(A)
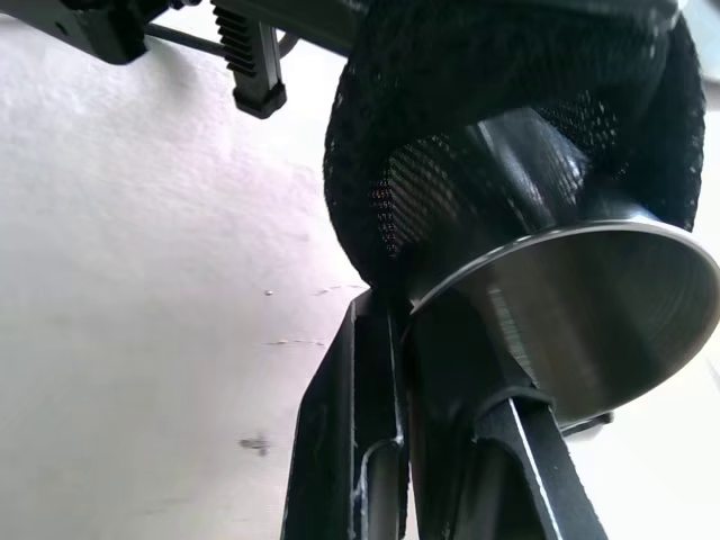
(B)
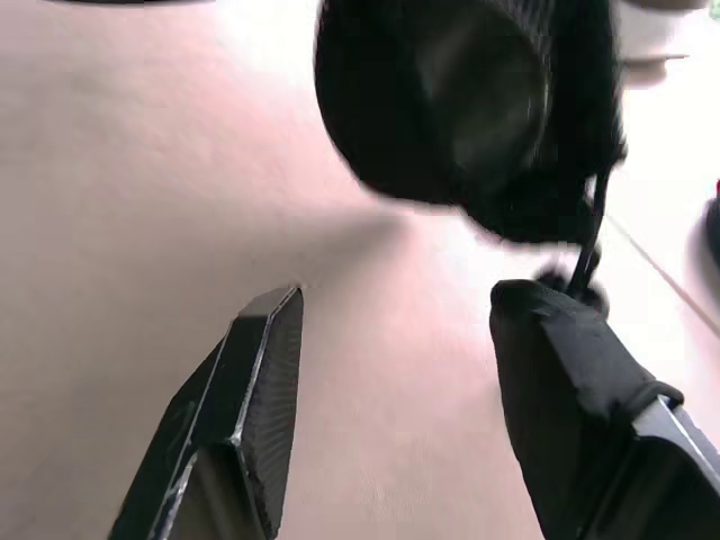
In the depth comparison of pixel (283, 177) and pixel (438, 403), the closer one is pixel (438, 403).
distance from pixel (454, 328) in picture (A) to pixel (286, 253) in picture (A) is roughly 0.12 m
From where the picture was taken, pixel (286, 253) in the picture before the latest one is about 0.18 m away.
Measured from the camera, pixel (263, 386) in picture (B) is 0.07 m away.
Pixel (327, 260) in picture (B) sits 0.20 m from the camera.
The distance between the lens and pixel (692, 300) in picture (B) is 0.22 m.
